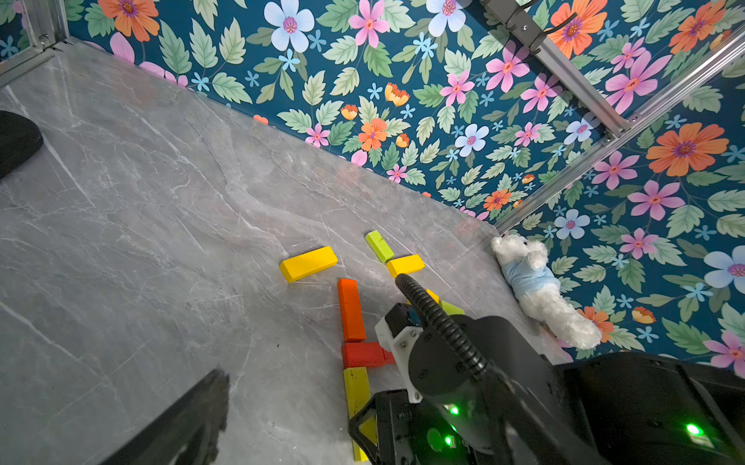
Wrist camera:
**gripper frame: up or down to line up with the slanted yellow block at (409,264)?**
Down

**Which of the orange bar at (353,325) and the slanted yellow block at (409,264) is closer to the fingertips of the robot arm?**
The orange bar

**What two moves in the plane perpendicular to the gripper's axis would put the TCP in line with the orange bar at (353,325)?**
Left: 0.010 m / down: 0.189 m

